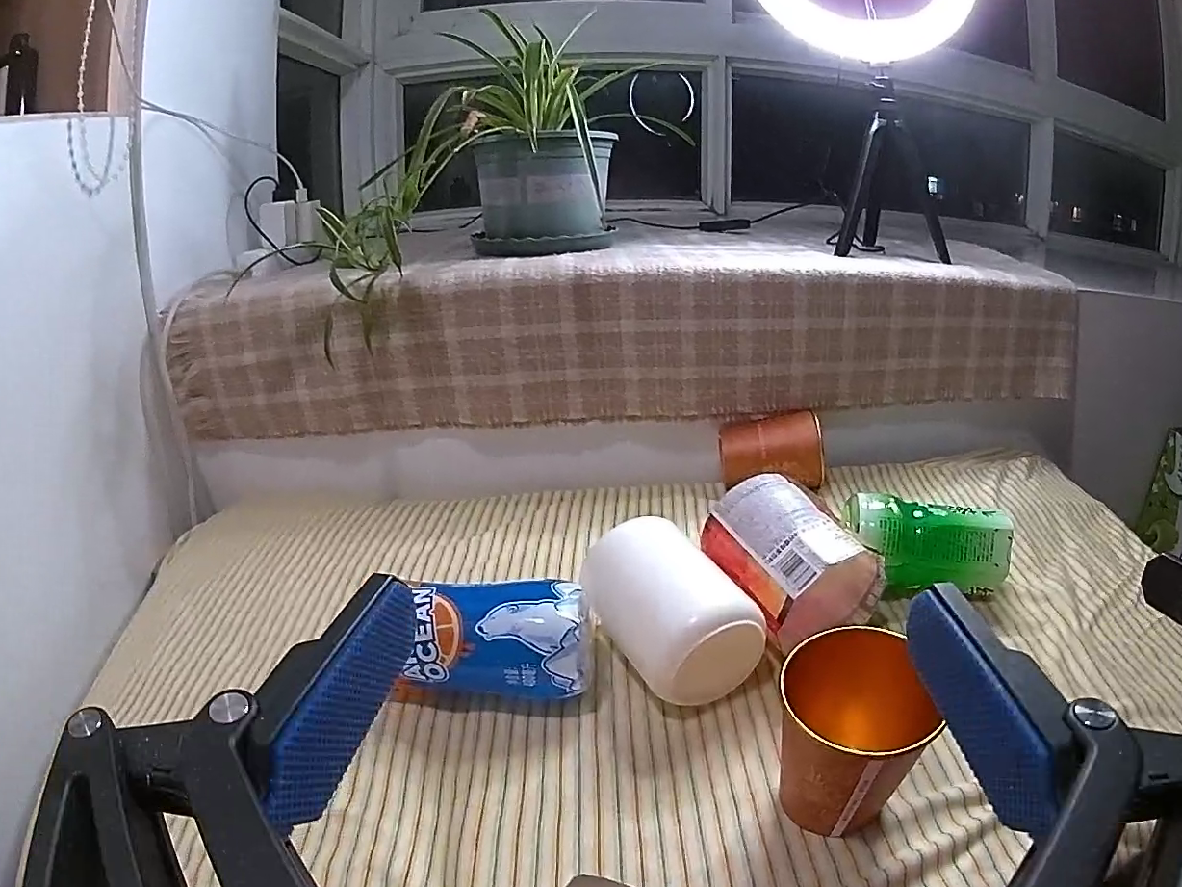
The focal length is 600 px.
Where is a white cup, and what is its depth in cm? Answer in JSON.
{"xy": [672, 613], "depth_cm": 28.2}
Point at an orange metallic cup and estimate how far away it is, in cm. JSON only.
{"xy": [779, 443], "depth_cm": 48.8}
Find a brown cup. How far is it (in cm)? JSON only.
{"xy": [859, 717], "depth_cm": 23.8}
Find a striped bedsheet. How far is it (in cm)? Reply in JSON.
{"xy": [458, 821], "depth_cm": 22.1}
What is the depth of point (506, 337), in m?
0.468
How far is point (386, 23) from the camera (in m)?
0.912
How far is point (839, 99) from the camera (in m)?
1.137
